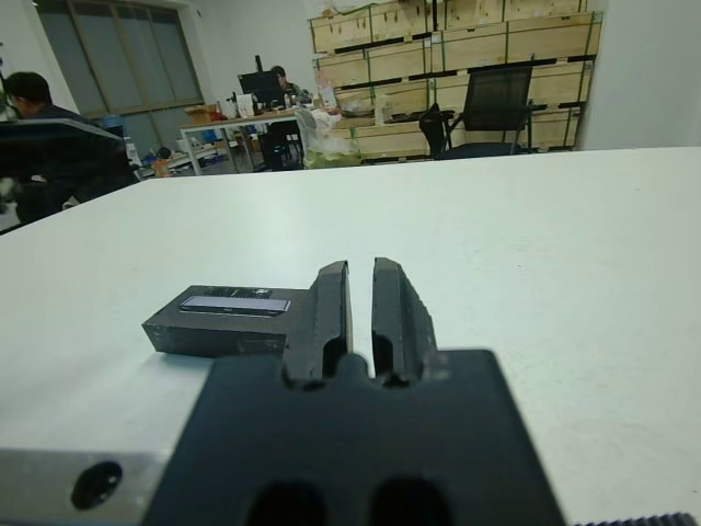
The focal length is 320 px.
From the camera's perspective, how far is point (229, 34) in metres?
3.87

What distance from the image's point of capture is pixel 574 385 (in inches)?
6.82

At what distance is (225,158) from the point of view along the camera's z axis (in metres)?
4.21

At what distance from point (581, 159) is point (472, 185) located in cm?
20.5

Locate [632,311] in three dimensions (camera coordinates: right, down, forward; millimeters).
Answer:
(181, 20, 216)

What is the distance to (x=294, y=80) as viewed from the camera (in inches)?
151.80

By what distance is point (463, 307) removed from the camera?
242mm

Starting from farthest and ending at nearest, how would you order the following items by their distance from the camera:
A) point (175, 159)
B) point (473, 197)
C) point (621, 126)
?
point (175, 159) → point (621, 126) → point (473, 197)

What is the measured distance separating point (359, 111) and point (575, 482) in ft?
10.51

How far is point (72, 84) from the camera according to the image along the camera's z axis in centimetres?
328.9

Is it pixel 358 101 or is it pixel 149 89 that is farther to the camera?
pixel 149 89

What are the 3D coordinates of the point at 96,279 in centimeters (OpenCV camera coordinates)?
(-29.9, -0.1, 36.4)

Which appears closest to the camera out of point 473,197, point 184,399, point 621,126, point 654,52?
point 184,399

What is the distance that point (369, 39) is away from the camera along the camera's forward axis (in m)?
2.59

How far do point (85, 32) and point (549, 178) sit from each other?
492.4cm

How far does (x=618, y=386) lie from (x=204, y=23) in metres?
5.37

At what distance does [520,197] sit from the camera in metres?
0.42

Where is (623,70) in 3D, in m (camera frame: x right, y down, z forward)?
(1.567, -1.261, 1.894)

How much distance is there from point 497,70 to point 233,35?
3.37 metres

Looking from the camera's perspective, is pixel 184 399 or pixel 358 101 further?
pixel 358 101

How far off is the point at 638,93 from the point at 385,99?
1.75 metres

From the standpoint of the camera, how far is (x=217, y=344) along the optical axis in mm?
217

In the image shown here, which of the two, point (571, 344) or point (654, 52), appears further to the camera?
point (654, 52)
